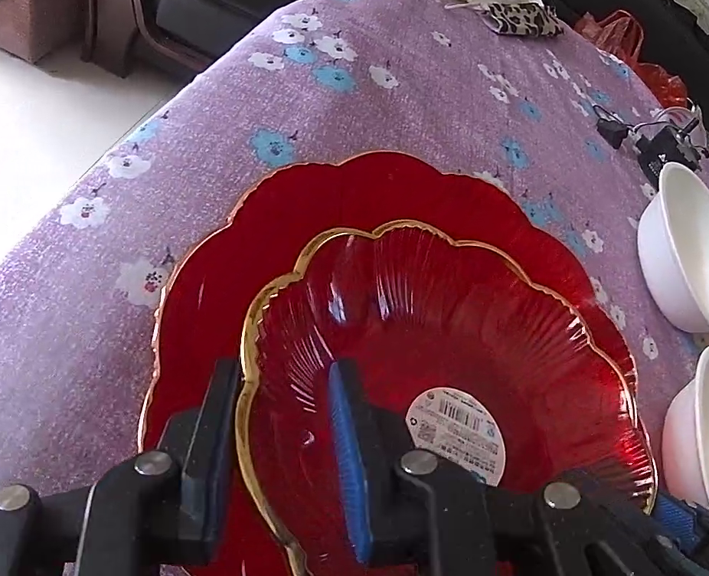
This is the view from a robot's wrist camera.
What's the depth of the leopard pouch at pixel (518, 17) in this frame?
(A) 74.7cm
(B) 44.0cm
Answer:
B
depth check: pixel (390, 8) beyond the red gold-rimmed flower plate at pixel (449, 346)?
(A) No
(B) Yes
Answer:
B
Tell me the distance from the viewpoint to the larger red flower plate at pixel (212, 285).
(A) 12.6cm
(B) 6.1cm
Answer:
A
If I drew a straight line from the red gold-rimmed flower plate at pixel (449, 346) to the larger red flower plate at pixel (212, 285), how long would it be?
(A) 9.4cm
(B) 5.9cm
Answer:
A
